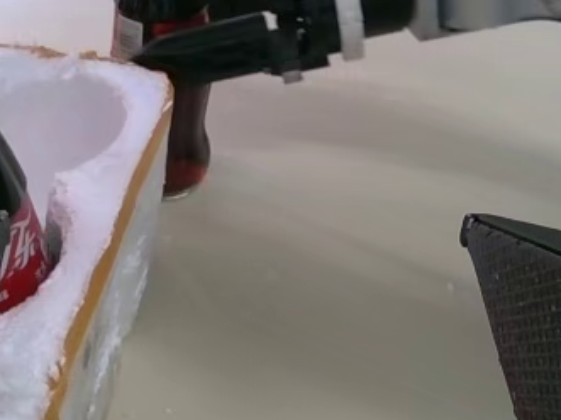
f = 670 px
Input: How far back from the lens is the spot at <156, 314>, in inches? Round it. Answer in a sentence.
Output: The distance between the lens and the spot at <156, 314> is 12 inches.
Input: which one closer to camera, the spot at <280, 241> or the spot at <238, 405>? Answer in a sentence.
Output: Of the spot at <238, 405> and the spot at <280, 241>, the one nearer the lens is the spot at <238, 405>.
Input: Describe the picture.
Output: A white foam-like box with a brown edge holds a red item with white lettering, with a dark-and-red bottle behind it, a black robotic arm or gripper part above, and a dark textured gripper finger at the right, all over a pale surface.
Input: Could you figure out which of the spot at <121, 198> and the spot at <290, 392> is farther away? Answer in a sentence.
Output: Comparing the spot at <290, 392> and the spot at <121, 198>, the more distant object is the spot at <290, 392>.
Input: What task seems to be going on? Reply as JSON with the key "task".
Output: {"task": "handling drink containers in and around a white box"}
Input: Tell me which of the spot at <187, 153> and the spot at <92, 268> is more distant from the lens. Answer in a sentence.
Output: In this photo, of the spot at <187, 153> and the spot at <92, 268>, the more distant one is the spot at <187, 153>.
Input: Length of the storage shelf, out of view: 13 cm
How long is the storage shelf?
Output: The storage shelf is 13 cm long.
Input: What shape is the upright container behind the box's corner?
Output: It is a tall, rounded bottle shape with a curved waist.
